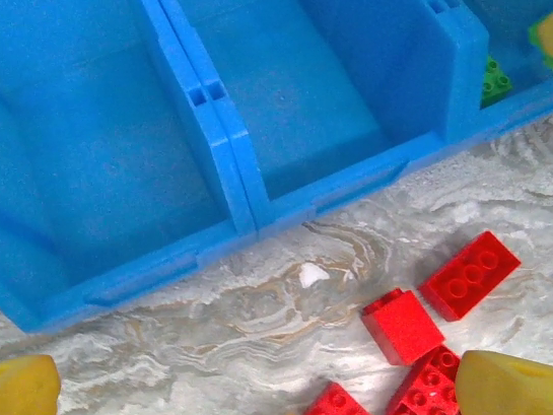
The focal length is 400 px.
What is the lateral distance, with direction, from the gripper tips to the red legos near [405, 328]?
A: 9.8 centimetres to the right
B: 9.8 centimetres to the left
A: 9.8 centimetres to the right
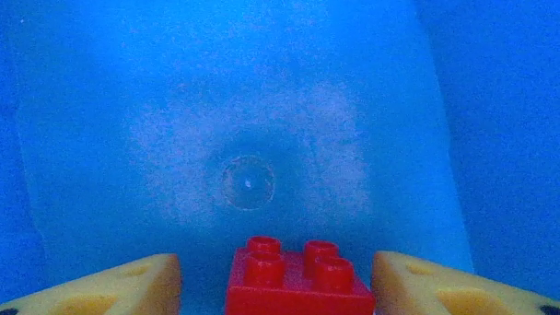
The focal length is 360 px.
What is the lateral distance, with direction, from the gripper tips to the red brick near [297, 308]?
0.5 centimetres to the right
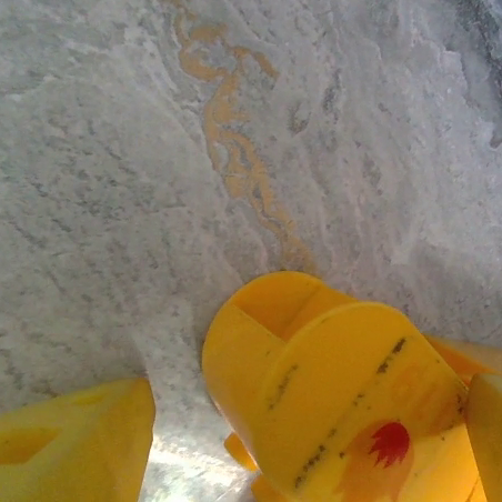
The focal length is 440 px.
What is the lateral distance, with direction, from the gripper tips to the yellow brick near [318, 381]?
0.2 centimetres to the right
